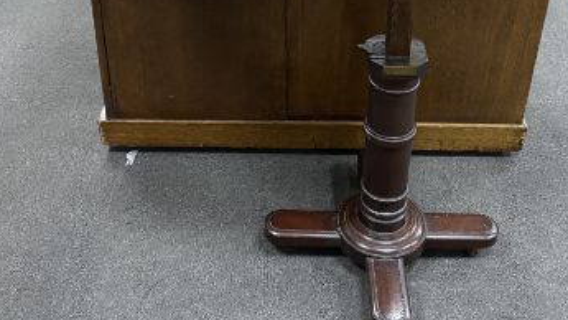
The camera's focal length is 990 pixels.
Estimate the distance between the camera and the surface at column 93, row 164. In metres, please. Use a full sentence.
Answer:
The distance from the camera to the surface at column 93, row 164 is 2.33 m.
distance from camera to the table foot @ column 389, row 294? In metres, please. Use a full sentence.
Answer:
From the lens, the table foot @ column 389, row 294 is about 1.91 m away.
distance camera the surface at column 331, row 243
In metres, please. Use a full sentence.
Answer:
The z-distance from the camera to the surface at column 331, row 243 is 2.03 m.
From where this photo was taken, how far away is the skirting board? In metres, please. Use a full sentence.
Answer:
The range from the camera to the skirting board is 2.32 m.
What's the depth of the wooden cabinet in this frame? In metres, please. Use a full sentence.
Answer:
Along the camera's viewing axis, the wooden cabinet is 2.15 m out.
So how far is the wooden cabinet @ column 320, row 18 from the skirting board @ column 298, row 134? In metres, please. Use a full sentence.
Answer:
The wooden cabinet @ column 320, row 18 and the skirting board @ column 298, row 134 sit about 0.32 m from each other.
